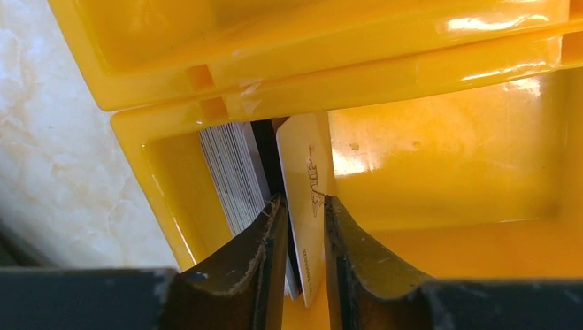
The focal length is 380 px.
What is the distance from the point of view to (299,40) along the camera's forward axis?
107 millimetres

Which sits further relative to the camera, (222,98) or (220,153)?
(220,153)

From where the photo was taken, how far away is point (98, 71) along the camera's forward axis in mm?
129

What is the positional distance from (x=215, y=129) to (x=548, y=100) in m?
0.139

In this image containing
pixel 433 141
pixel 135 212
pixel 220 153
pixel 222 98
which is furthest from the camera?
pixel 135 212

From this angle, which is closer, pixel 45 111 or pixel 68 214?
pixel 45 111

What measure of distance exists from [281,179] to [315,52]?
6.1 centimetres

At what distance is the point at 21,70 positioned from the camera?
0.202m

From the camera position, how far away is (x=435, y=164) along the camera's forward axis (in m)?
0.180

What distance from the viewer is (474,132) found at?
169 millimetres

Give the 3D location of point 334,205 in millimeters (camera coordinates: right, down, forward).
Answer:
(15, 14, 130)

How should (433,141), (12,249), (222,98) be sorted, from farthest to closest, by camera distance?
(12,249)
(433,141)
(222,98)

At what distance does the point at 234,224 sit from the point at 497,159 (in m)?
0.124

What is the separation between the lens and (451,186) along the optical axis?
0.184 m

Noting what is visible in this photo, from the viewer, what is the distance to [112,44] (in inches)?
5.13

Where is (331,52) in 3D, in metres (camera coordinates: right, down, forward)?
(0.011, -0.032, 0.107)

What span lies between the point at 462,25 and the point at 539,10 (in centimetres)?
1.9

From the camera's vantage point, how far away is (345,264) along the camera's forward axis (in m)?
0.084

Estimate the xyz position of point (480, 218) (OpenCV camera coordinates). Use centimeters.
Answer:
(9.6, 2.7, 18.9)

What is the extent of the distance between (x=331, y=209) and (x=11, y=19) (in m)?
0.184

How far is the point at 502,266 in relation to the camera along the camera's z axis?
0.172 m

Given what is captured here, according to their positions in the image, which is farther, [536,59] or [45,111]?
[45,111]

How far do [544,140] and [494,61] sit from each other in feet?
0.292
